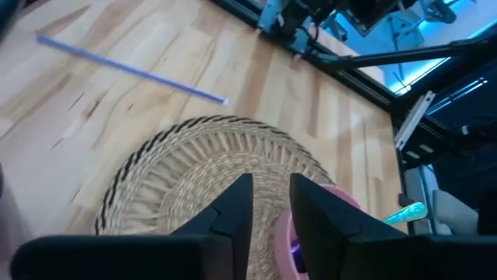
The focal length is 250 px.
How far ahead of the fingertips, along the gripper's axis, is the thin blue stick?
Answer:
29.8 centimetres along the approach axis.
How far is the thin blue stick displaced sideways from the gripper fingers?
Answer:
19.0 centimetres to the left, more or less.
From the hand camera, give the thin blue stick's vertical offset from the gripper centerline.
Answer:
Move 2.8 centimetres up.
